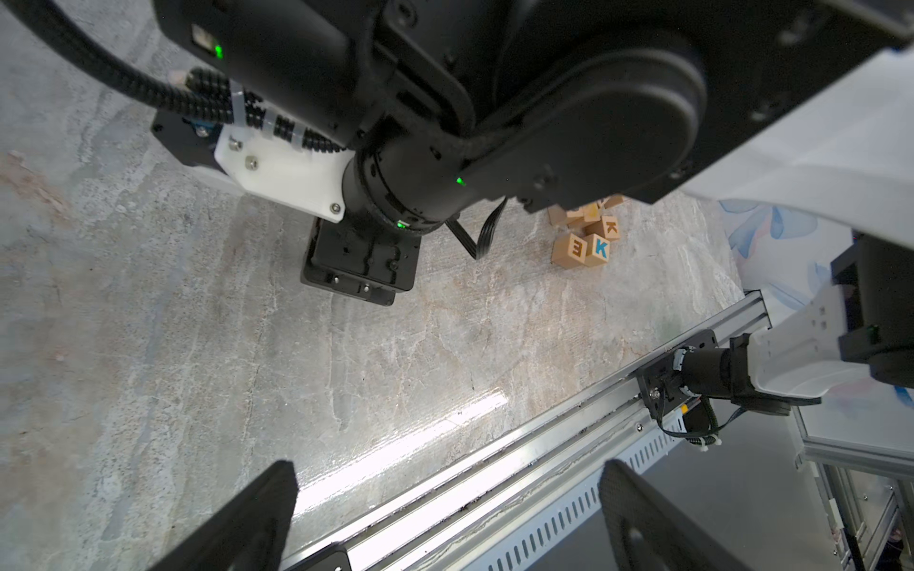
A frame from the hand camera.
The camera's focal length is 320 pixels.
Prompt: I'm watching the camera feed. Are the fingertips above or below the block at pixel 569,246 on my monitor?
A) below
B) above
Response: A

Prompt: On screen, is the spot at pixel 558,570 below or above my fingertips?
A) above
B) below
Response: B

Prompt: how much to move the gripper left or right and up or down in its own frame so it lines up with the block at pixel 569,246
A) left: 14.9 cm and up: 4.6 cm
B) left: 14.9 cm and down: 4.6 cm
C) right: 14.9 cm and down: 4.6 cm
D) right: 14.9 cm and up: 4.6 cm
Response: C

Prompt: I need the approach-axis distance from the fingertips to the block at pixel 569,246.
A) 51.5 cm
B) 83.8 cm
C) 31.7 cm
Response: C

